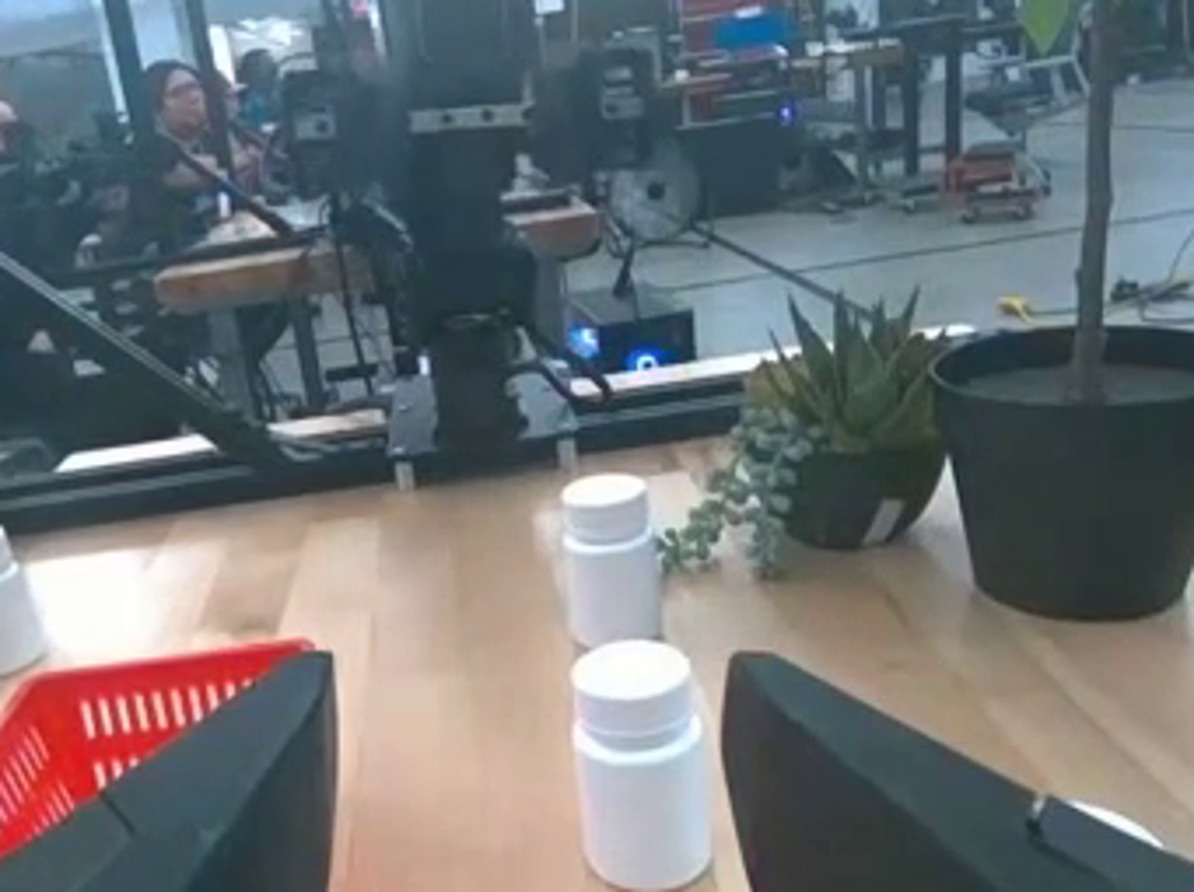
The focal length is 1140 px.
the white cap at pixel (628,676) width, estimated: 33 millimetres
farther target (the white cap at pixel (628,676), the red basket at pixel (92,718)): The red basket
